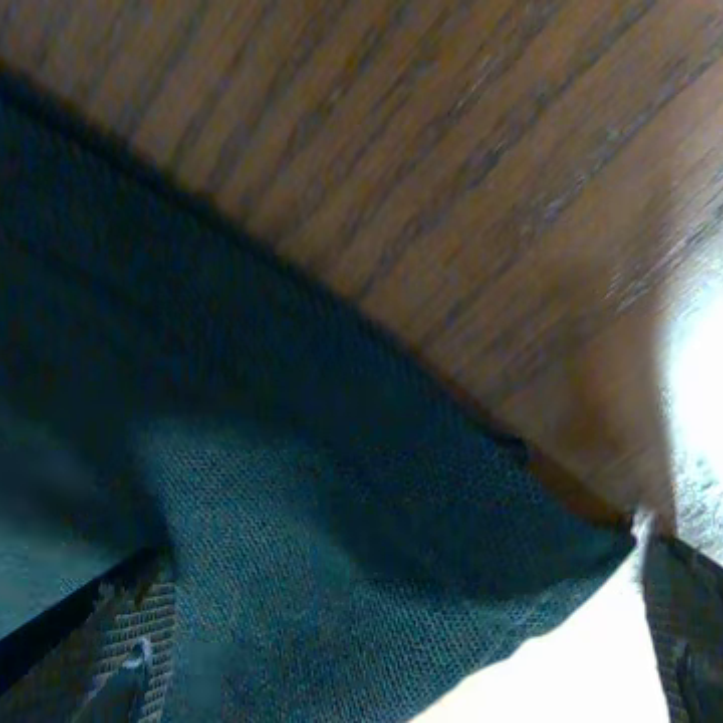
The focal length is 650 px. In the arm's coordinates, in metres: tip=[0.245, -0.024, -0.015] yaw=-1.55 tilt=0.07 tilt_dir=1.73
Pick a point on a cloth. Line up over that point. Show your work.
Cloth: at (372, 543)
Spot straight below the gripper: (407, 589)
Error right in the image ~ -0.005 m
Error up in the image ~ 0.008 m
Image right, in the arm's axes = (cos(yaw), sin(yaw)) = (cos(-1.55), sin(-1.55)) = (0.021, -1.000)
Image up, in the arm's axes = (-sin(yaw), cos(yaw)) = (1.000, 0.021)
Move = error right * image right + error up * image up = -0.005 * (0.021, -1.000) + 0.008 * (1.000, 0.021) = (0.008, 0.005) m
New position = tip + move = (0.245, -0.024) + (0.008, 0.005) = (0.253, -0.019) m
Distance to move = sqrt(0.008**2 + 0.005**2) = 0.009 m
Lined up already (within 0.02 m)? 0.009 < 0.02, so yes
